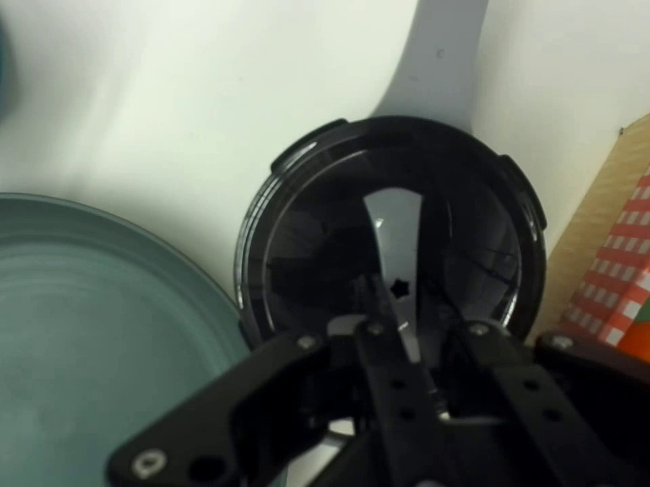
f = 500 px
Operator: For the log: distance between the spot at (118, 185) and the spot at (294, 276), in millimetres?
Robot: 125 millimetres or so.
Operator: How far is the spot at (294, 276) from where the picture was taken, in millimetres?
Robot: That's 183 millimetres.
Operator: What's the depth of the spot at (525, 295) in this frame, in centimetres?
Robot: I'd say 18.9 centimetres.
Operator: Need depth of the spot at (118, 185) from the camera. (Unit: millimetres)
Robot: Looks like 252 millimetres.
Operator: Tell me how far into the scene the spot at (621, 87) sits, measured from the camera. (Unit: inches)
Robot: Looks like 10.1 inches.
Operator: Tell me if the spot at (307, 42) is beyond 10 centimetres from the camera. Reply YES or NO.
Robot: YES
